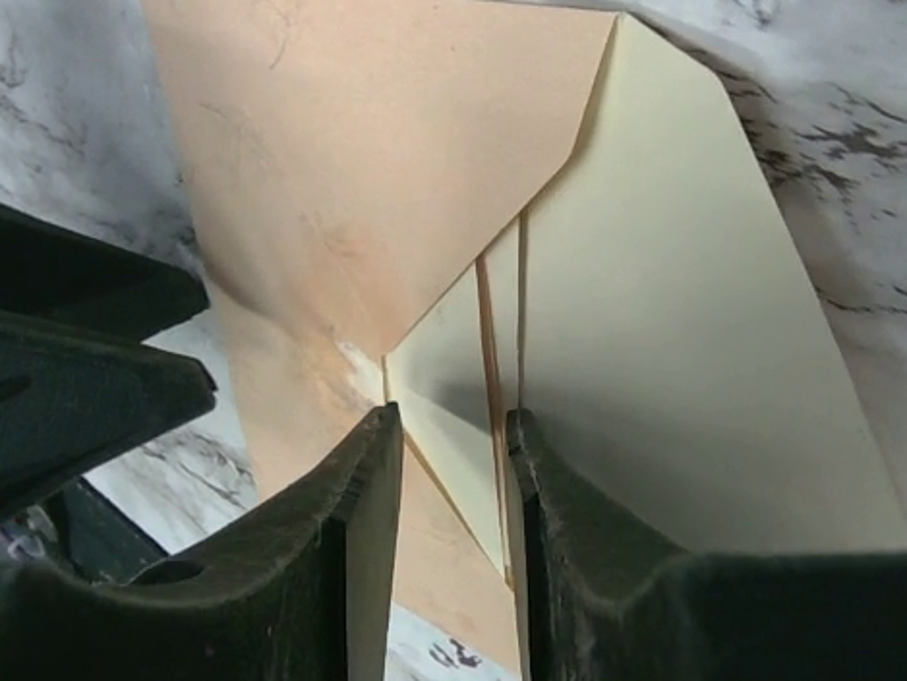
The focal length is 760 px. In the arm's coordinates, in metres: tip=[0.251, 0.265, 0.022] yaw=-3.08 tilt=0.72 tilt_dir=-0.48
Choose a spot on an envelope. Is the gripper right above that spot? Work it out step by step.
Envelope: pixel (472, 209)
Where the gripper would land: (476, 407)
Error right in the picture ≈ 0.002 m
Error up in the picture ≈ 0.043 m
Picture right, in the arm's axes = (cos(yaw), sin(yaw)) = (cos(-3.08), sin(-3.08)) = (-0.998, -0.062)
Picture up, in the arm's axes = (-sin(yaw), cos(yaw)) = (0.062, -0.998)
Move = error right × picture right + error up × picture up = 0.002 × (-0.998, -0.062) + 0.043 × (0.062, -0.998) = (0.001, -0.043) m
New position = tip + move = (0.251, 0.265) + (0.001, -0.043) = (0.252, 0.222) m
Length of the move = √(0.001² + (-0.043)²) = 0.043 m
Lined up (within 0.02 m)? 0.043 ≥ 0.02, so no
